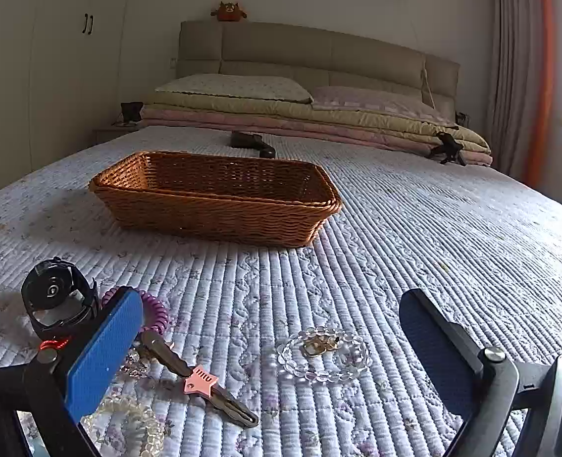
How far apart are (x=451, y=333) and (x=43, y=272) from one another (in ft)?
0.818

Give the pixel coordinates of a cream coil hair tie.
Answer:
[132, 431]

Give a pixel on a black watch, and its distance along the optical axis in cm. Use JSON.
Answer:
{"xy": [56, 303], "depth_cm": 19.3}

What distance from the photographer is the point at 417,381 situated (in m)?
0.183

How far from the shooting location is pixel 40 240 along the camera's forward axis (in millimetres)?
275

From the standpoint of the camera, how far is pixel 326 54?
160.8cm

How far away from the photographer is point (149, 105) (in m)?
1.176

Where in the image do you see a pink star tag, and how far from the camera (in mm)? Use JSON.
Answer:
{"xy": [200, 382], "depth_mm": 163}

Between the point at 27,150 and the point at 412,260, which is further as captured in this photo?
the point at 27,150

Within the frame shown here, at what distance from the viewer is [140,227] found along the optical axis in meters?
0.330

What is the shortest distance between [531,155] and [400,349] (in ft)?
6.831

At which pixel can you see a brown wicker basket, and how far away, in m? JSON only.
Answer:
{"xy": [215, 203], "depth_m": 0.290}

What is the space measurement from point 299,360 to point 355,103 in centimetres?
127.7

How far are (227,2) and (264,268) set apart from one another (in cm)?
199.2

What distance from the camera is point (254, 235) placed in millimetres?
336

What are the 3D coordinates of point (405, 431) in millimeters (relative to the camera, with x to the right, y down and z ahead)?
(77, 127, 146)

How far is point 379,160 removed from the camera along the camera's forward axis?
0.967 meters

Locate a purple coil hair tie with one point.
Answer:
(153,310)

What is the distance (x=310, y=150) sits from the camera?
3.121ft

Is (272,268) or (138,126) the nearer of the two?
(272,268)

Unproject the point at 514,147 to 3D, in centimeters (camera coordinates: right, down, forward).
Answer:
(163.2, -51.3, 159.6)

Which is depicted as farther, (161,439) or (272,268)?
(272,268)

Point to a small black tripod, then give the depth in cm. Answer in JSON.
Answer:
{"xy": [447, 150], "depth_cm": 119.8}
